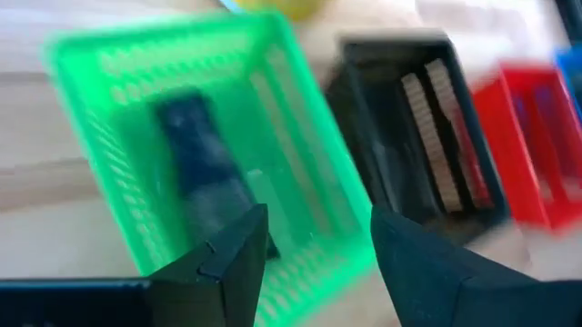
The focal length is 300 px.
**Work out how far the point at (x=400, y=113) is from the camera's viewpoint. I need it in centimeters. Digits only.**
28.9

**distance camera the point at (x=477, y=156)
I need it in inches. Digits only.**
10.5

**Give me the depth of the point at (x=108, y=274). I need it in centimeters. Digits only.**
16.1

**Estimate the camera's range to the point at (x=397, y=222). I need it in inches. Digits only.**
3.5

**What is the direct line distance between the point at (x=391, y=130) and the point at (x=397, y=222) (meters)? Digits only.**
0.205

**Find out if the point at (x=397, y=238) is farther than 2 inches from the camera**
yes

